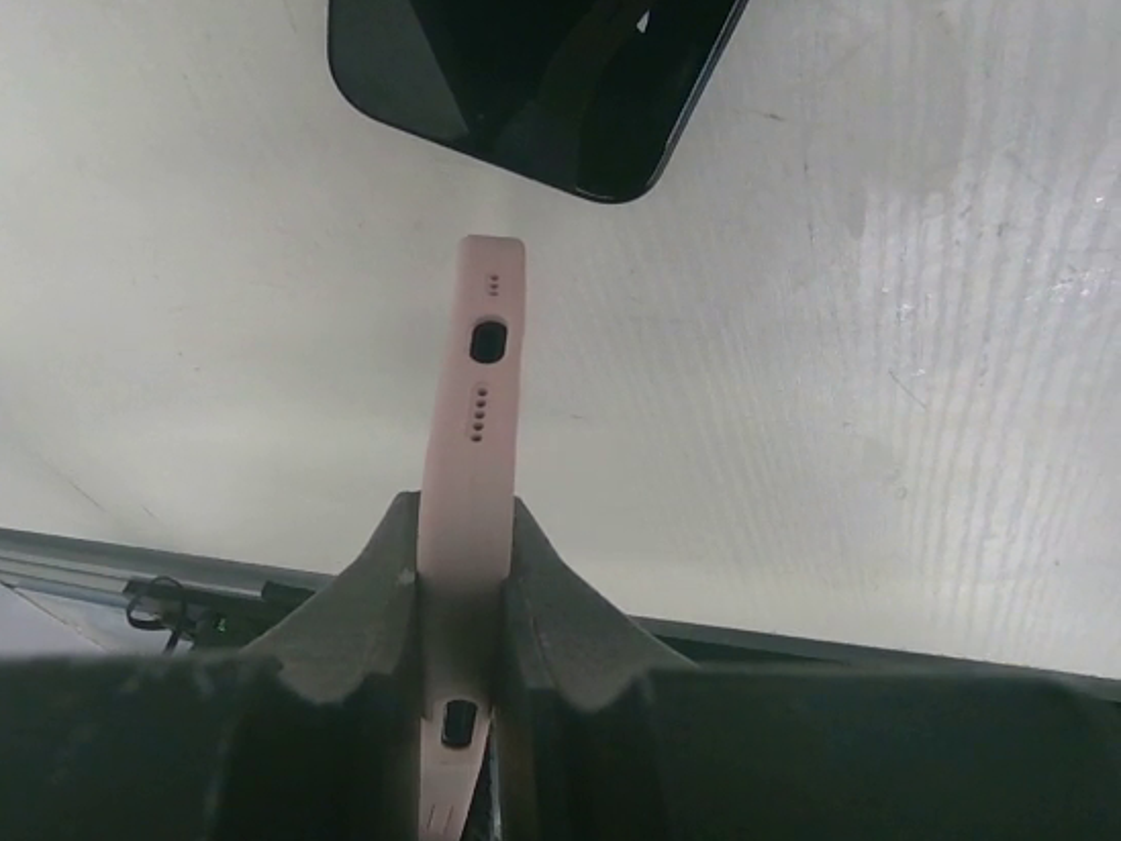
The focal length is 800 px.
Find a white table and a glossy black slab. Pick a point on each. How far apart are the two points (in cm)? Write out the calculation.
White table: pixel (876, 423), depth ≈ 20.0 cm
Glossy black slab: pixel (550, 35), depth ≈ 14.1 cm
Offset in the image plane ≈ 11.3 cm
Depth offset = 20.0 − 14.1 = 5.9 cm
Distance = √(offset in the image plane² + depth offset²) = √(11.3² + 5.9²) = 12.7 cm
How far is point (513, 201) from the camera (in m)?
0.180
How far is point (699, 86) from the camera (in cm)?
14.0
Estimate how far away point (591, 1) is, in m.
0.134
